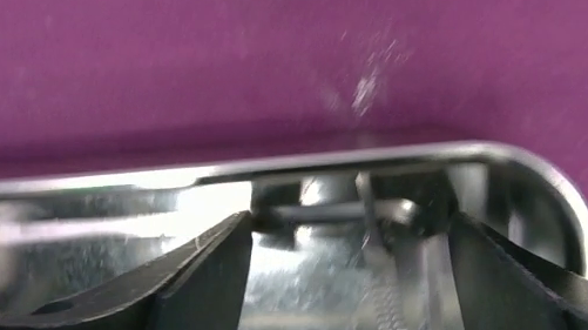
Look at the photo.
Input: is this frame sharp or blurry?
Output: It's blurry, with little fine detail visible.
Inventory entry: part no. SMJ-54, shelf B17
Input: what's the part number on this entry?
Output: The part number is SMJ-54.
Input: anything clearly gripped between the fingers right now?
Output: No, I can't see anything clearly held between the fingers.
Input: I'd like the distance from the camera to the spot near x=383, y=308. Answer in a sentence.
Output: Measured from the camera, the spot near x=383, y=308 is 16.2 centimetres away.
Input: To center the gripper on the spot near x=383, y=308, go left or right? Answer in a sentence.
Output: To grasp the spot near x=383, y=308, the jaws have to slide right.
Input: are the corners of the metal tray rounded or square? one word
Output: Rounded
